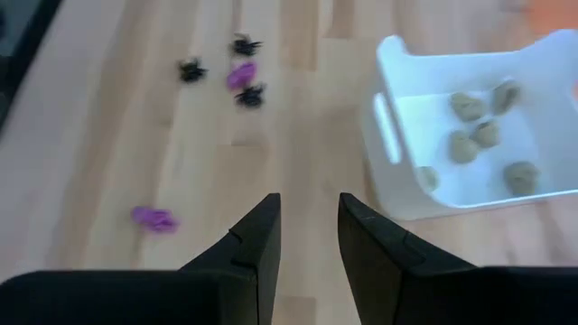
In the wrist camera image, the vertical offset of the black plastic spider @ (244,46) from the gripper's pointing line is 60 mm up.
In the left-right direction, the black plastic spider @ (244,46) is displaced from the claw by 56 mm to the left.
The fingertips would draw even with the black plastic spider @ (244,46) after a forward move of 231 mm.
